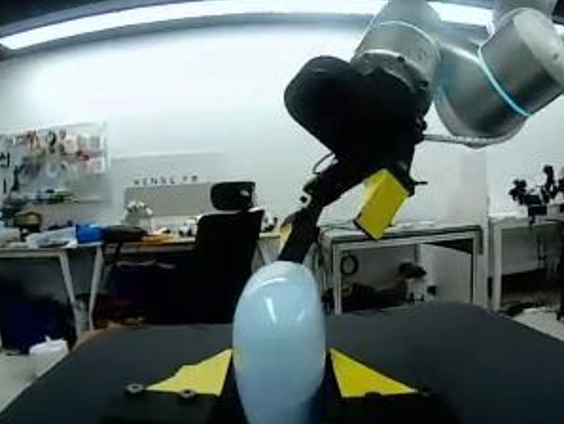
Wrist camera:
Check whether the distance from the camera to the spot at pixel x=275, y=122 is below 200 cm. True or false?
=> false
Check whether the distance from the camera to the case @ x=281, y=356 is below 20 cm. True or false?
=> true
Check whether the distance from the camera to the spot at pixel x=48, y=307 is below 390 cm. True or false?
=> true
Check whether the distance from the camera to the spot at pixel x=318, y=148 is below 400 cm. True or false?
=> true
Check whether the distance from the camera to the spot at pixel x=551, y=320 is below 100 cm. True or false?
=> false
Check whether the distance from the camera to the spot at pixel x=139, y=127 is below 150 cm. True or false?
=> false
